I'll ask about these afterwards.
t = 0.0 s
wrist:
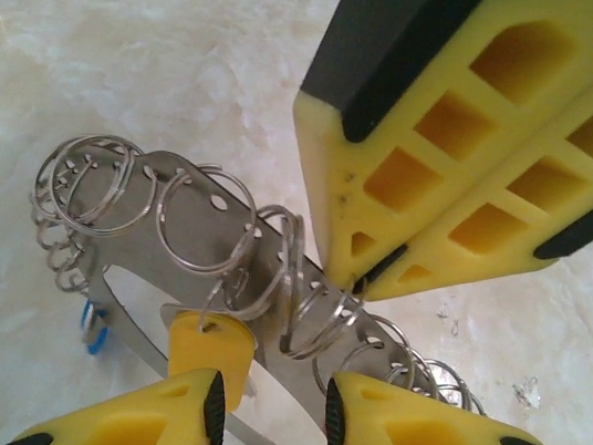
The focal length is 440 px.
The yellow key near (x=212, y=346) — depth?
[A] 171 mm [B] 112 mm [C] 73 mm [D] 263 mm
[B]
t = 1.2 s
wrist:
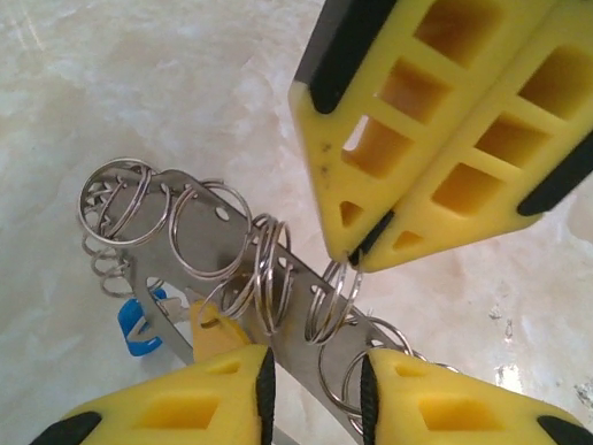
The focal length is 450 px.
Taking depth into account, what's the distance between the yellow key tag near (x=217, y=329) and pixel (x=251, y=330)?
9 mm
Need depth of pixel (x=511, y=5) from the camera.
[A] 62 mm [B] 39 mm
[A]
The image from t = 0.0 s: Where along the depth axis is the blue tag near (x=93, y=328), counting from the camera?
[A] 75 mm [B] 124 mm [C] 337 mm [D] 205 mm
[D]
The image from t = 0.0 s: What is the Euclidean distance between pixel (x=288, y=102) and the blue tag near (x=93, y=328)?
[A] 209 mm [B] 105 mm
[A]
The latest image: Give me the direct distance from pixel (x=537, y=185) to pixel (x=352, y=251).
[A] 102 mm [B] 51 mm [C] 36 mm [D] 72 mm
[C]
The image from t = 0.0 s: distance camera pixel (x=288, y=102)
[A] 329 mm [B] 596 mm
[A]
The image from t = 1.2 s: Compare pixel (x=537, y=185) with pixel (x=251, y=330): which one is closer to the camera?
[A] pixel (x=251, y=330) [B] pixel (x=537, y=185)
[B]
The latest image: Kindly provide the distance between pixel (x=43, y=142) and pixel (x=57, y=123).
19 mm
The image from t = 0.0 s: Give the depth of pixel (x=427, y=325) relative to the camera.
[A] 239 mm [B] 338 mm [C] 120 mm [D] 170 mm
[A]
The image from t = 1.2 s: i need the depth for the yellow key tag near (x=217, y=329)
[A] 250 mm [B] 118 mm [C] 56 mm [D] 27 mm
[B]
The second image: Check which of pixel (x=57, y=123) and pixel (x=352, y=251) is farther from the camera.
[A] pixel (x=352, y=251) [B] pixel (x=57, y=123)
[B]
